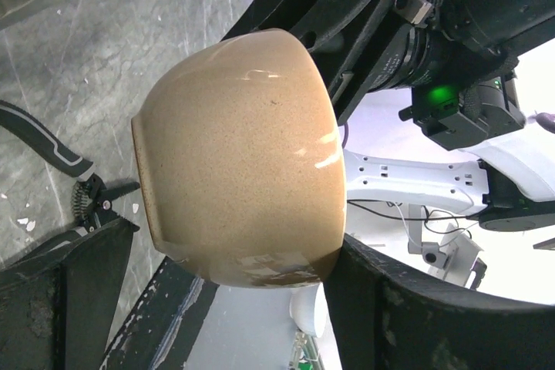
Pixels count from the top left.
(1) does the tan bowl located at <235, 132> fall within 3 cm of gripper tips
Solution: Nope.
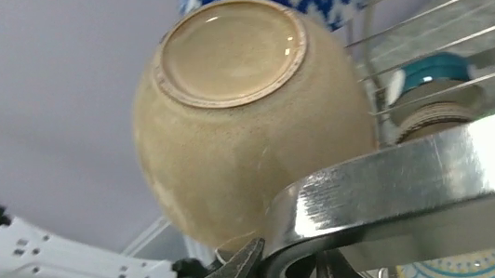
(2) does the blue-white bowl located at <482, 276> fall within 50 cm of gripper tips
Solution: Yep.
